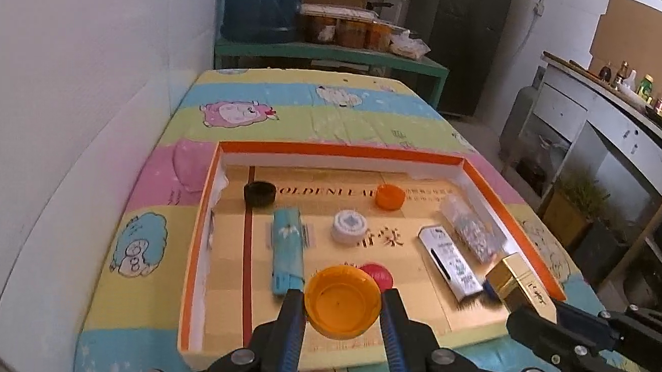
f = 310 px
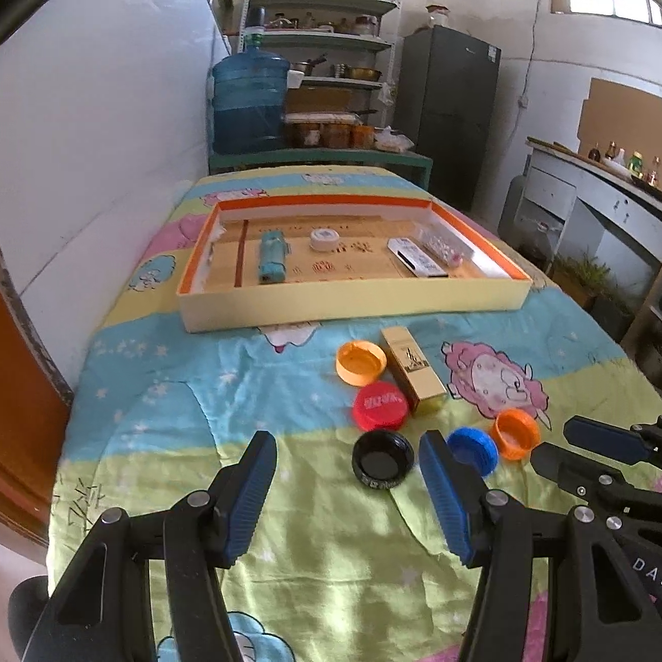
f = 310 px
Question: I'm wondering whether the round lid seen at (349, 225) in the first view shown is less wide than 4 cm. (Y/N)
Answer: Y.

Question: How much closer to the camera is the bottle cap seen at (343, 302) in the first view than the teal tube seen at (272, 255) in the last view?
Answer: 14 cm.

